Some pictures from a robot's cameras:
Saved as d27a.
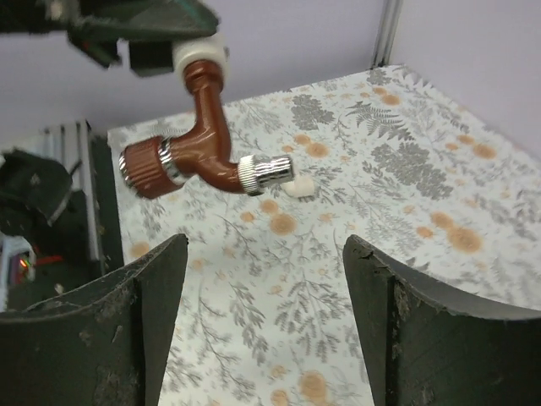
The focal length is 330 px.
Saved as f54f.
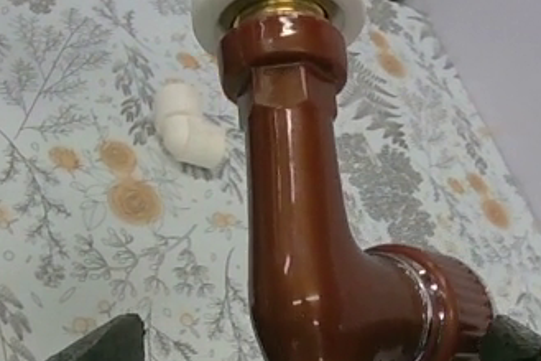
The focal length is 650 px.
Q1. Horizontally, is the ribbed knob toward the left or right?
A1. right

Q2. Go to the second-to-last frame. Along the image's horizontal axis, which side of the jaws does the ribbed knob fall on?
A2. left

